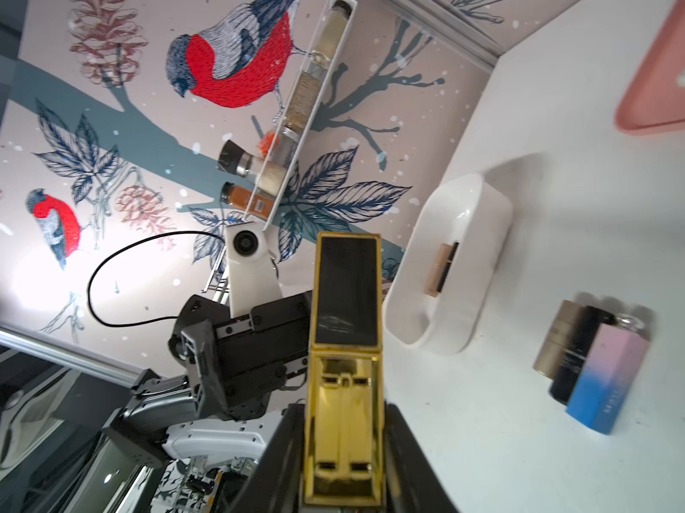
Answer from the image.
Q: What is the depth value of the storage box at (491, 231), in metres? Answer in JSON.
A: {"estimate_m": 0.37}
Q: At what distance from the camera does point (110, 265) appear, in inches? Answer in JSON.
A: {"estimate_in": 28}
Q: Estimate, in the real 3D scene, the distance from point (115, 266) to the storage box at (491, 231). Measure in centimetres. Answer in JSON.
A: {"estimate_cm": 83}
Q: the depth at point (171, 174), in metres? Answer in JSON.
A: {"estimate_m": 0.68}
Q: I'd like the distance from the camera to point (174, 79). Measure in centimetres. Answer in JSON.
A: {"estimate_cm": 63}
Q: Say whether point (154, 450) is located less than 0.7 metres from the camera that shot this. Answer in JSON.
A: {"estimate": true}
